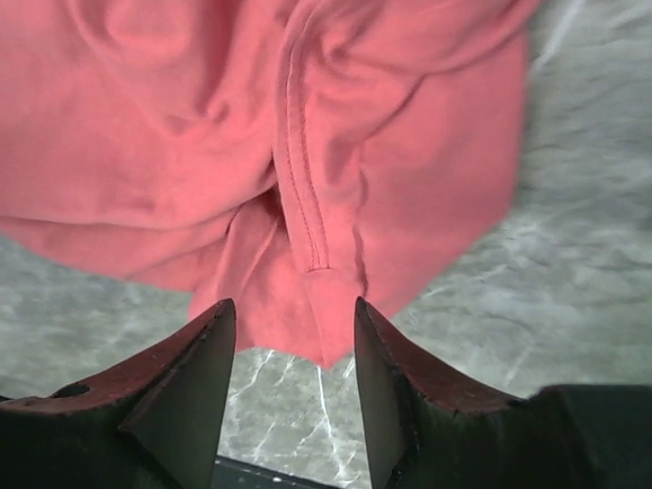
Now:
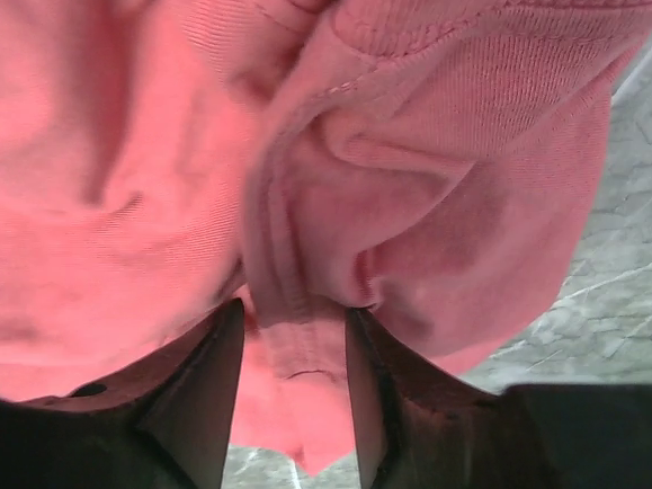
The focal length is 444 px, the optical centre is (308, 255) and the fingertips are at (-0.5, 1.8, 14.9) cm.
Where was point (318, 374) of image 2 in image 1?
[328, 271]
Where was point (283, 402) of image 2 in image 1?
[306, 303]
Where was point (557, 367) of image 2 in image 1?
[536, 294]
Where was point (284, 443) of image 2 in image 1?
[311, 352]
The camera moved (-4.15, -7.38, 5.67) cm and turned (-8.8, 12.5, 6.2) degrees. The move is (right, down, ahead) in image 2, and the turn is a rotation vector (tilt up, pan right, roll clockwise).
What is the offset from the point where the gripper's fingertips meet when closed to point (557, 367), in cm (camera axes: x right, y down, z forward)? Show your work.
Same point in image 1: (536, 294)
Lens distortion: small
Corrected for the turn = (536, 294) rotated by (8.8, -12.5, -6.2) degrees = (424, 207)
Parallax in y = 207 − 367 = -160 px
Pixels from centre = 207 − 255 = -48 px
Depth = (focal length × move down − pixels from centre × move ahead) / parallax = (444 × (-7.38) − (-48) × 5.67) / (-160) = (-3276.72 − (-272.16)) / (-160) = -3004.56 / (-160) = 18.8 cm
Right of the camera ≈ 10.7 cm
Down from the camera ≈ 4.8 cm
From the fingertips = (right, down, depth) − fingertips = (10.7, 4.8, 18.8) − (-0.5, 1.8, 14.9) = (11.2, 3.0, 3.9) cm
If I closed now, would that point be between the fingertips? no
